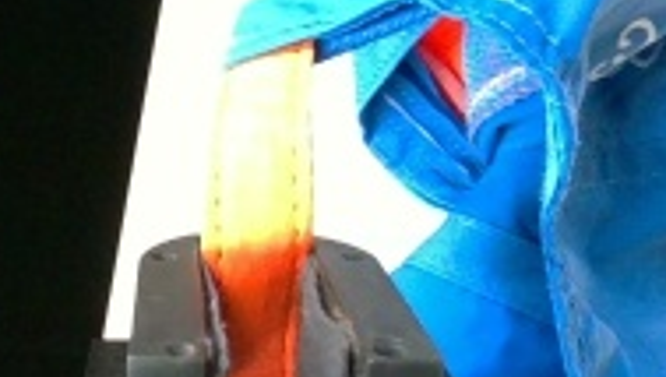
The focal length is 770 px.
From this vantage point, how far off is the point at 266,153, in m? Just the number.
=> 0.106
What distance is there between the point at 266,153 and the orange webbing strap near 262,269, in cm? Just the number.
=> 1.6
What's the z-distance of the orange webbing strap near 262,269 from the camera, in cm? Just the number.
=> 10.7
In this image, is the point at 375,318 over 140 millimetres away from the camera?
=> No
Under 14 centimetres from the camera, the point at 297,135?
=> Yes
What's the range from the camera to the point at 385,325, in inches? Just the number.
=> 3.3
